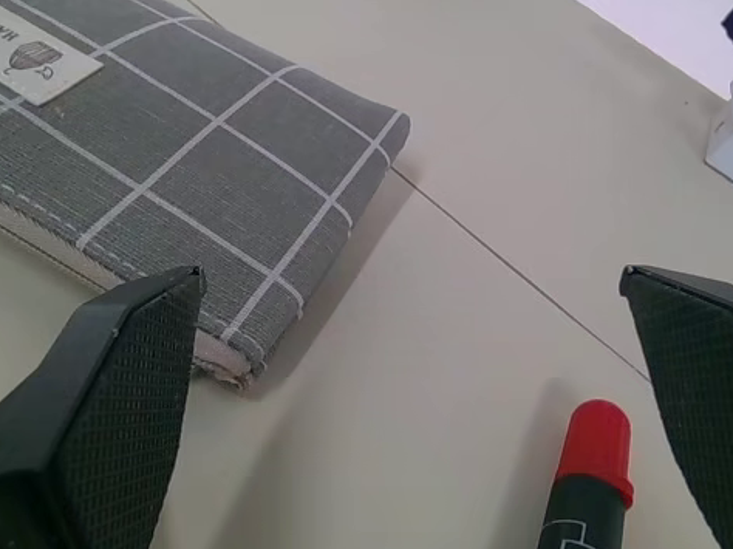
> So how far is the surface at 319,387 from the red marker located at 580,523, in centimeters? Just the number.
7.0
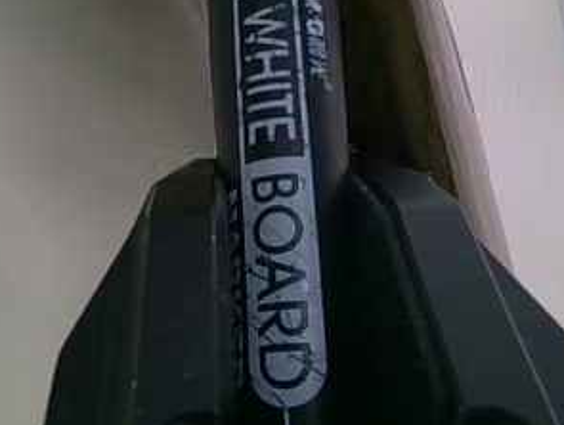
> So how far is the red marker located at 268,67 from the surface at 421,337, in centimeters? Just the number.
3.7
